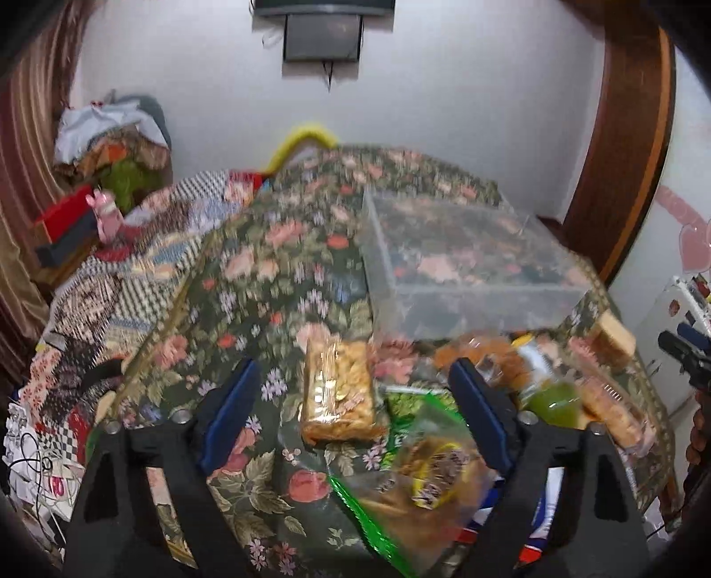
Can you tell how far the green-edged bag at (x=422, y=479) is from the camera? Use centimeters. Approximately 11.2 cm.
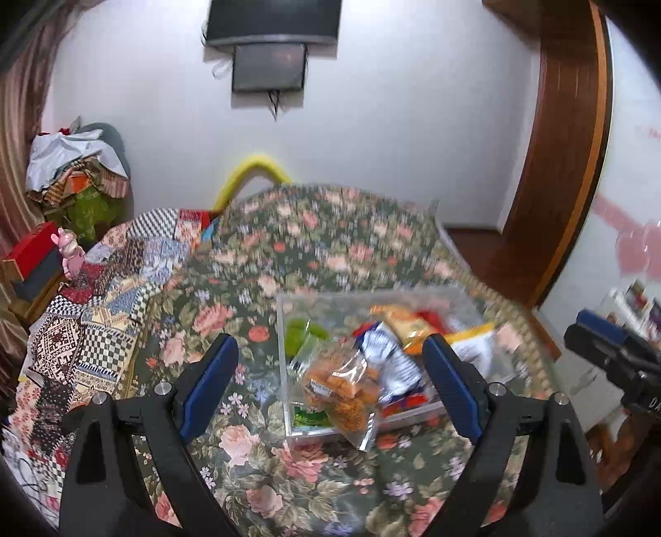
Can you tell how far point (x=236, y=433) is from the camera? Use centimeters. Approximately 21.4 cm.
